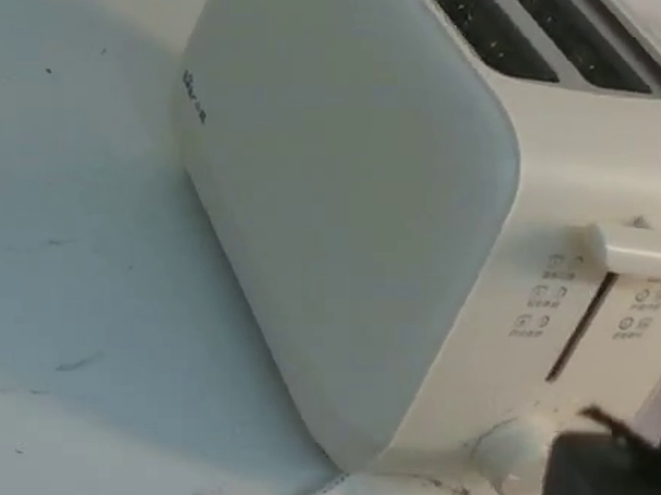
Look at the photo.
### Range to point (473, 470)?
52.9 cm

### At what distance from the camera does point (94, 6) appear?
71.9 cm

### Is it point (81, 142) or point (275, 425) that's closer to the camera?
point (275, 425)

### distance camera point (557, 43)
53.8 cm

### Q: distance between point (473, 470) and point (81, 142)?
23.3 cm

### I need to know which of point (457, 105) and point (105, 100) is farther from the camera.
point (105, 100)

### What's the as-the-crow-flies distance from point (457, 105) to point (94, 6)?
33.3 cm

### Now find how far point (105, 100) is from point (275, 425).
20.7 cm

